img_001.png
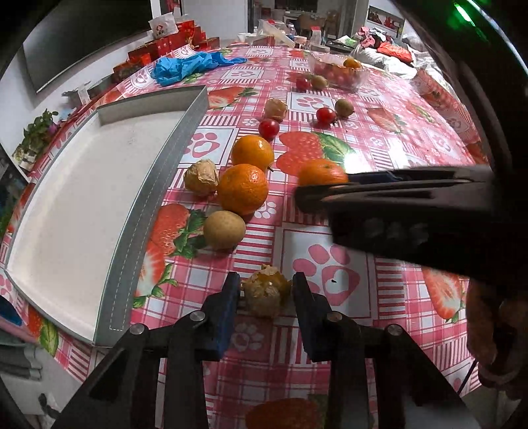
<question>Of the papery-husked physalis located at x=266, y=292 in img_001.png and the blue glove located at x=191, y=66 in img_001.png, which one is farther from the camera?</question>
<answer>The blue glove.</answer>
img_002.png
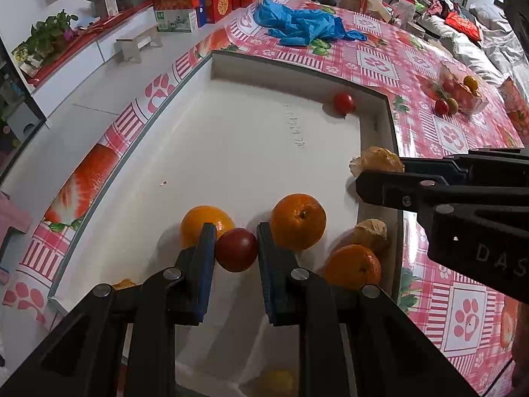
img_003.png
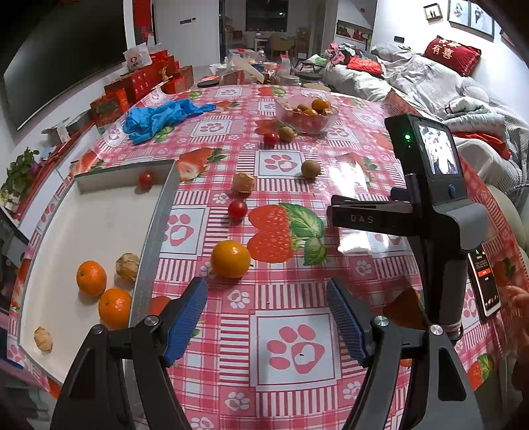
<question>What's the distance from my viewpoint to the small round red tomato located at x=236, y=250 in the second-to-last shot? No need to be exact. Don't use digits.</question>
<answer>Eleven centimetres.</answer>
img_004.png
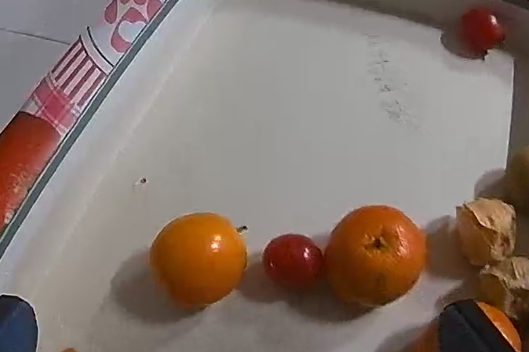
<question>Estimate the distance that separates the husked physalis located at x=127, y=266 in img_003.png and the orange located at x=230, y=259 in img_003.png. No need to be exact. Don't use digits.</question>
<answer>Ten centimetres.</answer>
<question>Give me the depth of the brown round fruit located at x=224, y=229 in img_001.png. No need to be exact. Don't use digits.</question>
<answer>Twelve centimetres.</answer>
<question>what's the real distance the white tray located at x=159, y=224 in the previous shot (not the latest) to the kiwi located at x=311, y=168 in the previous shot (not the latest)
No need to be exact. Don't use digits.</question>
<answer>Twenty centimetres.</answer>
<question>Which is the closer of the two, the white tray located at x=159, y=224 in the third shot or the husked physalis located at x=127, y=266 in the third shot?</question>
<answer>The husked physalis.</answer>
